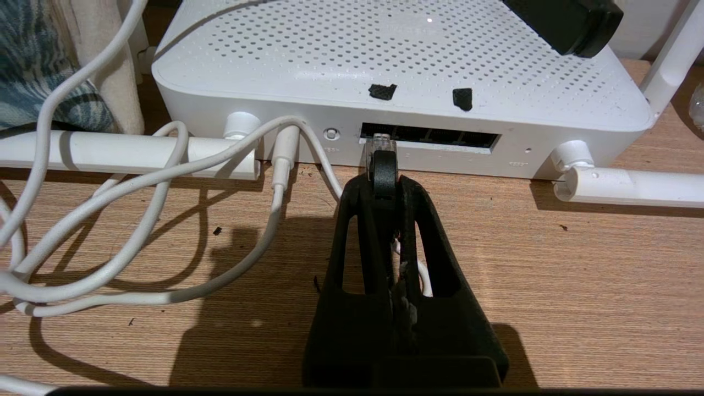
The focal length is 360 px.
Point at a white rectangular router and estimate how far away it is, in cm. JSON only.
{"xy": [272, 59], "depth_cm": 13.8}
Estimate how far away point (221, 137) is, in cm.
14.3
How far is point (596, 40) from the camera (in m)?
0.151
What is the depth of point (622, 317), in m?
0.131
